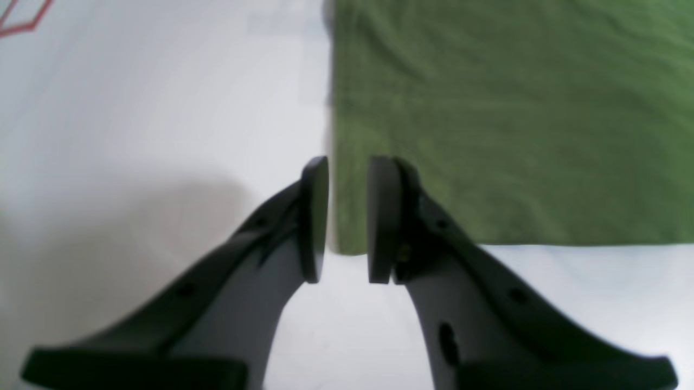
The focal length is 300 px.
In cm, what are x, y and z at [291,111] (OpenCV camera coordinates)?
(-4.4, -6.2, 21.1)

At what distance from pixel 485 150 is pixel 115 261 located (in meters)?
0.244

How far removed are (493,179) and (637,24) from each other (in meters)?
0.183

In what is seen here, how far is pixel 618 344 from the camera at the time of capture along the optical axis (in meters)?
0.149

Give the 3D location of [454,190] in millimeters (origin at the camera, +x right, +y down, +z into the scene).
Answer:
(63, -5, 183)

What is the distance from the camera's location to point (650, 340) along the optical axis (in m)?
0.149

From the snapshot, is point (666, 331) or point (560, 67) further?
point (560, 67)

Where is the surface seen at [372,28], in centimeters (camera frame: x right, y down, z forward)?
(1.5, -13.3, 23.0)

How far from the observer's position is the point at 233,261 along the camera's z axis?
0.067 meters

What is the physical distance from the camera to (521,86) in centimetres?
20.7

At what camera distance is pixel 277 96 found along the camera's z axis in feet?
0.711

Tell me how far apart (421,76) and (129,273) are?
0.760 feet

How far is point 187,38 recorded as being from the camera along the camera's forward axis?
244 millimetres

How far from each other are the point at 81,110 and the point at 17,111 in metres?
0.060

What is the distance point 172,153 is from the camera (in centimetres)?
20.6

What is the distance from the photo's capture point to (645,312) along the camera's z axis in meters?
0.153

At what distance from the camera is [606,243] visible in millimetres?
167

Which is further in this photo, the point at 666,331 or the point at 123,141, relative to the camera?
the point at 123,141

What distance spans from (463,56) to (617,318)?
0.624 ft

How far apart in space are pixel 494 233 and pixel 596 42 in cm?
17.5
